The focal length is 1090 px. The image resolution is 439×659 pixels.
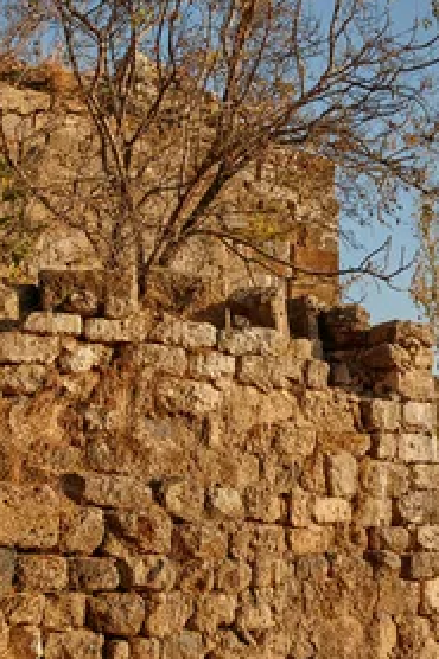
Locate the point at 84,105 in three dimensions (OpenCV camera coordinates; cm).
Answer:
(-79, -132, 647)

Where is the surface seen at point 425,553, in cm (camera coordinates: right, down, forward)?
(93, 101, 490)

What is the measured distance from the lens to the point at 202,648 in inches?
165

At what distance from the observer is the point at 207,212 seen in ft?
19.3

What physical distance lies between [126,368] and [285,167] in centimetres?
274

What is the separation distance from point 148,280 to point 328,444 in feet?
3.49

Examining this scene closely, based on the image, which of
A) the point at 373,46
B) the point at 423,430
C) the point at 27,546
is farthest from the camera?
the point at 373,46

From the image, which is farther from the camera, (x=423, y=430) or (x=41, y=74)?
(x=41, y=74)

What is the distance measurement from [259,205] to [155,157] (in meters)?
1.04

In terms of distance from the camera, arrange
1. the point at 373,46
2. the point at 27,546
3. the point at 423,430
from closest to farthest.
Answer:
the point at 27,546 < the point at 423,430 < the point at 373,46

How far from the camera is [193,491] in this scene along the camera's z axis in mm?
4302

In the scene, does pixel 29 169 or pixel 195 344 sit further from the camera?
pixel 29 169

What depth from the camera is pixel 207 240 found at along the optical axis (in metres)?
6.53

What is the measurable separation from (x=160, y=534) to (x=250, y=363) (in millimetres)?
841

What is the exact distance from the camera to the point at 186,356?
4437mm

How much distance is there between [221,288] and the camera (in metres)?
6.64

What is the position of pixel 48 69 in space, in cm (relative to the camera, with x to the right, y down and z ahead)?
(-100, -153, 652)

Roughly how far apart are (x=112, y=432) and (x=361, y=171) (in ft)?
9.65

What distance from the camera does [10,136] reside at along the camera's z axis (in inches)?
253

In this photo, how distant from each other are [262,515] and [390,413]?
887 millimetres

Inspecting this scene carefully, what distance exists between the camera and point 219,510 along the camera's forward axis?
171 inches

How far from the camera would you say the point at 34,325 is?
4.14 meters
